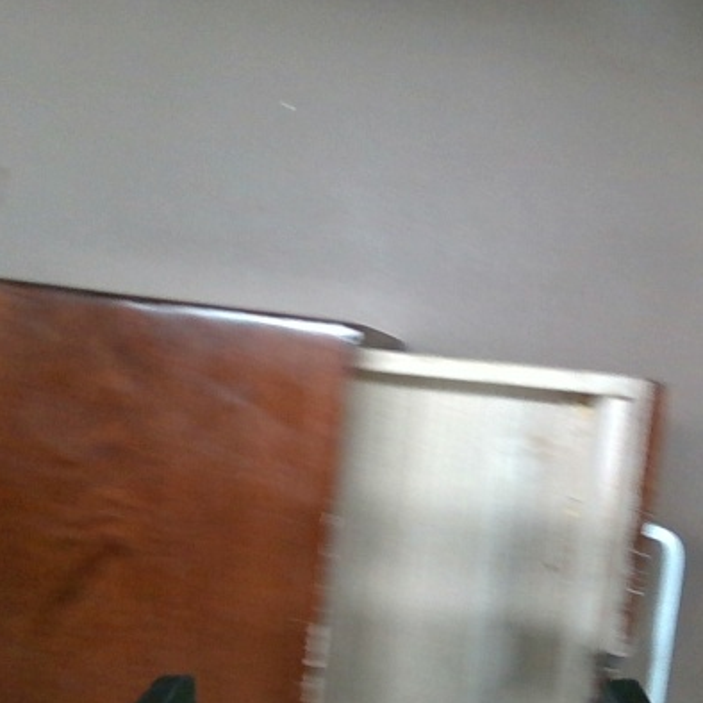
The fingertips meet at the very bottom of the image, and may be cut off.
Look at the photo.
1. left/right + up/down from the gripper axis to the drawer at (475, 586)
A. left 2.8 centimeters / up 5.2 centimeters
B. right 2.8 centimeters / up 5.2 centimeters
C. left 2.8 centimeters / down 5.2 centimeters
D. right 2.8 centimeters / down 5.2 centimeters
D. right 2.8 centimeters / down 5.2 centimeters
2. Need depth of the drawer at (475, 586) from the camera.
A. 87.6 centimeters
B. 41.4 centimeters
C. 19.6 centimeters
B. 41.4 centimeters
